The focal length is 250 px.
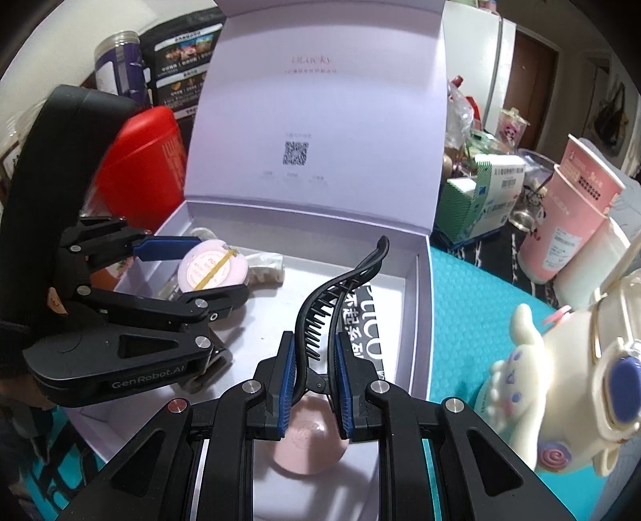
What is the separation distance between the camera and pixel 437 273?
8.33 inches

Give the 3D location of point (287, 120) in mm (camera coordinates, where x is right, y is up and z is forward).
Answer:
(-23, 120, 166)

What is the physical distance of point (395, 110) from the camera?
14.6cm

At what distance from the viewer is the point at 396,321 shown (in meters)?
0.18

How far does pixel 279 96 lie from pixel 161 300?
0.570 ft

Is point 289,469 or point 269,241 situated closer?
point 289,469

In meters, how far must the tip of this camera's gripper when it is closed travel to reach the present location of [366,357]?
0.04

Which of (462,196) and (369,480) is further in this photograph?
(462,196)

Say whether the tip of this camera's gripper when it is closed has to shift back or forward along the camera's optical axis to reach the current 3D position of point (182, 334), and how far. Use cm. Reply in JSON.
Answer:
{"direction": "back", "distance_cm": 3.8}

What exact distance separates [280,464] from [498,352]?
18.9cm

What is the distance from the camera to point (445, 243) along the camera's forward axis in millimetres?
248

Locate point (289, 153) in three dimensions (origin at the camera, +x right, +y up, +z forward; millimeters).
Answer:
(-21, 92, 173)

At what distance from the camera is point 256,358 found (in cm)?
17.0

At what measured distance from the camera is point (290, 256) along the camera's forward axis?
0.23 m

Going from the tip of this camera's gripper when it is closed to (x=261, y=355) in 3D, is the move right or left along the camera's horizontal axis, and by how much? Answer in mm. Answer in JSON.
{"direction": "left", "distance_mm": 41}

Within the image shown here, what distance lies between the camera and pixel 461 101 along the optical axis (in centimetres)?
21.5

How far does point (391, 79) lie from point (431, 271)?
0.486 feet

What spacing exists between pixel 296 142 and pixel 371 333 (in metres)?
0.15

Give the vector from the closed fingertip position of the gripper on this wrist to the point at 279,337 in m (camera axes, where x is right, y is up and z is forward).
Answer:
(-0.028, -0.012, 0.052)

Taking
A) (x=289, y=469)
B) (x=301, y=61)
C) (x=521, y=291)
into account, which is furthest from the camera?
(x=521, y=291)

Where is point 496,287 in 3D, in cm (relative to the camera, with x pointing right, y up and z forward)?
(18.0, -1.4, 19.8)

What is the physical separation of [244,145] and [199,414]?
0.631ft

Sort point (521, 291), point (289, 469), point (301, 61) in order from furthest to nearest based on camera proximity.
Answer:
1. point (521, 291)
2. point (301, 61)
3. point (289, 469)

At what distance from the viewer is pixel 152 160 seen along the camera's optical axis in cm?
16.2

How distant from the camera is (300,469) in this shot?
0.10m

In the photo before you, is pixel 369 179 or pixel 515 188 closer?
pixel 369 179

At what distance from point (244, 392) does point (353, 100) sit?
19.3 centimetres
